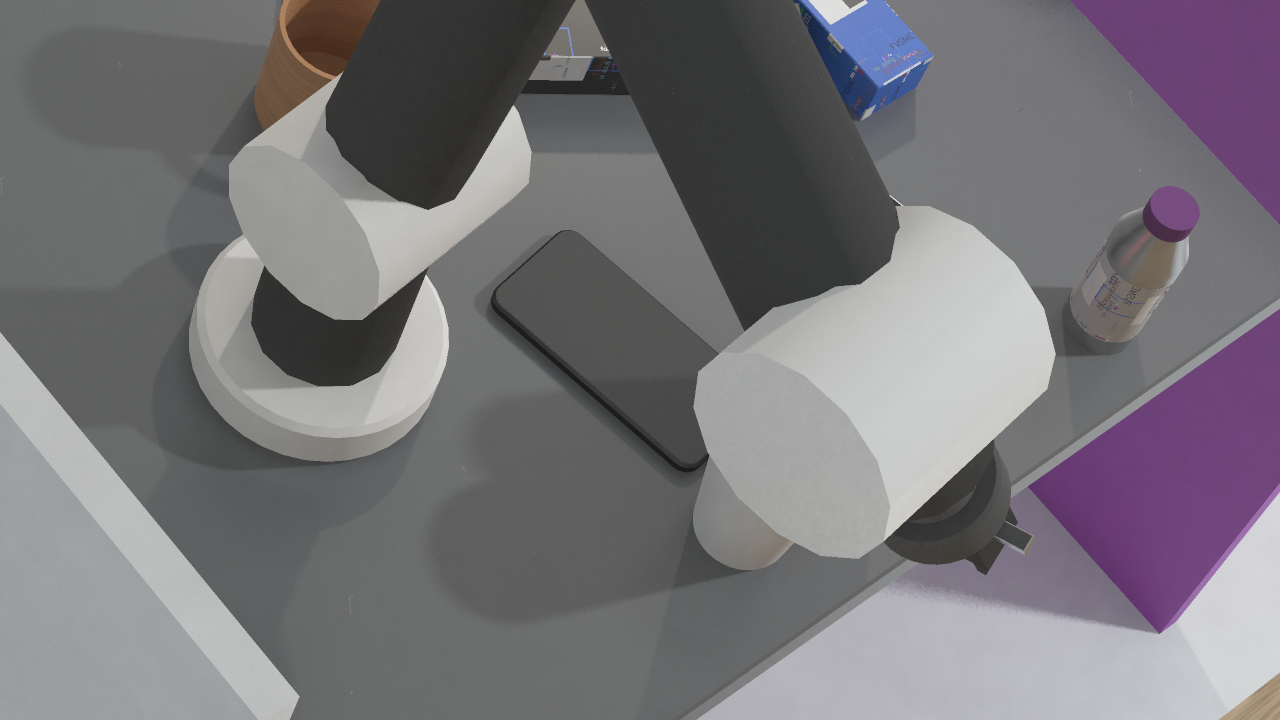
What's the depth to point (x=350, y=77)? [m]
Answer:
2.09
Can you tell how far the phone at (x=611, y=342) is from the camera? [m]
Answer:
2.39
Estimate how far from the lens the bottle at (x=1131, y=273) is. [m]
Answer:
2.41
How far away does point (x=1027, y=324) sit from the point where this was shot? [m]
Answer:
1.80
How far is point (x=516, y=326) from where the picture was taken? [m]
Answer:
2.38
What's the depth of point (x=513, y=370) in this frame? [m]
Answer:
2.37
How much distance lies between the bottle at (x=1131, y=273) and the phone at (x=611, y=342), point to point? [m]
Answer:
0.30
